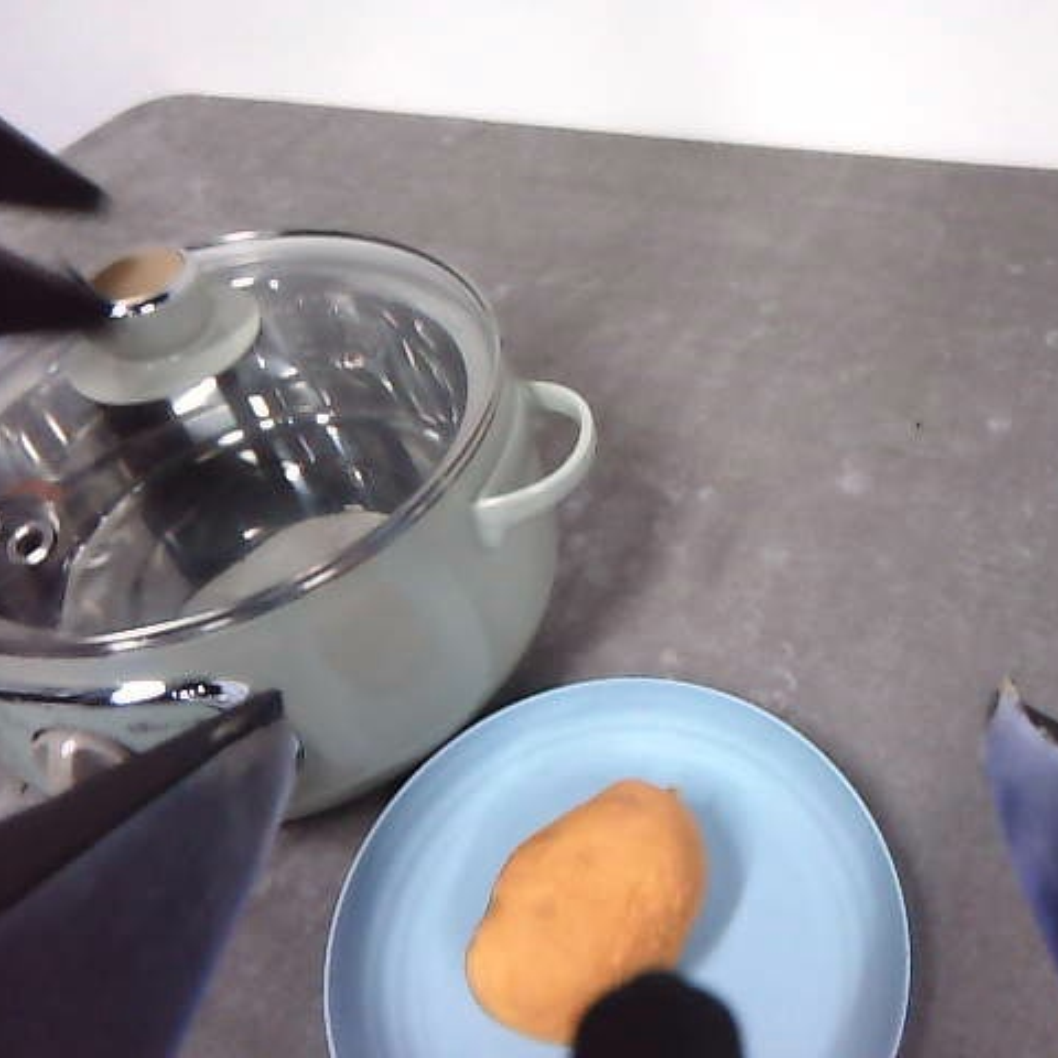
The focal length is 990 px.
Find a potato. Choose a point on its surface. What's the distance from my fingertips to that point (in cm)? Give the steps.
Where the fingertips would meet: at (640, 717), depth ≈ 13.4 cm
Potato: at (596, 898), depth ≈ 31.6 cm
Ahead = object depth - fingertip depth = 31.6 - 13.4 = 18.2 cm
Right of the fingertips ≈ -1.4 cm
Down from the fingertips ≈ 9.2 cm
Total distance = sqrt(ahead^2 + right^2 + down^2) = sqrt(18.2^2 + (-1.4)^2 + 9.2^2) = 20.4 cm
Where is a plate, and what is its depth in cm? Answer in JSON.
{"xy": [796, 942], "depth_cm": 35.3}
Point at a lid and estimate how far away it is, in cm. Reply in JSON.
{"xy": [142, 483], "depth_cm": 45.8}
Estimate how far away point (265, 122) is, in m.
0.89
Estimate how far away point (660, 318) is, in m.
0.62
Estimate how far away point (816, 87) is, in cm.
71.9
